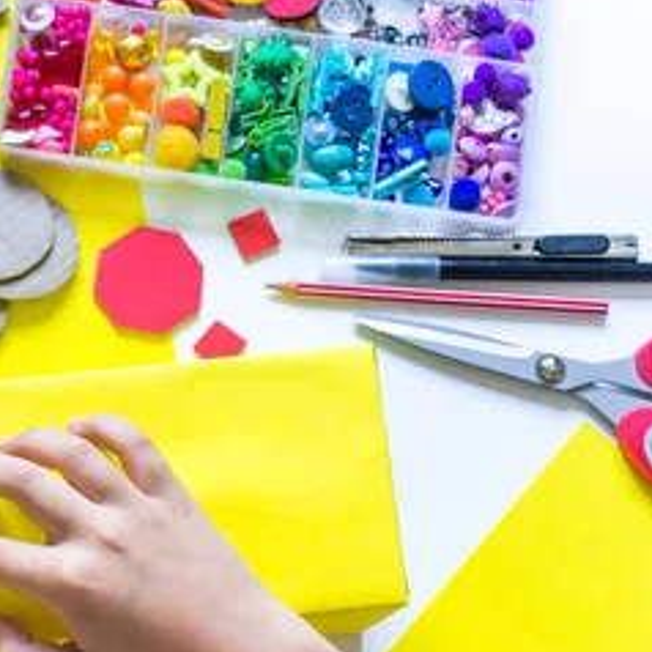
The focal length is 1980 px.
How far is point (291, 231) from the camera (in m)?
0.884
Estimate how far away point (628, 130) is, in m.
0.891
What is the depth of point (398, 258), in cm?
86.9
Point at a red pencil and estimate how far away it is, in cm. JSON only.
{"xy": [442, 297], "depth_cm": 86.9}
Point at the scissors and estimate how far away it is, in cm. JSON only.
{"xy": [639, 398], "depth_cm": 85.8}
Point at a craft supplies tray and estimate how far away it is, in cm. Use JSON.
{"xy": [278, 45], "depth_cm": 88.7}
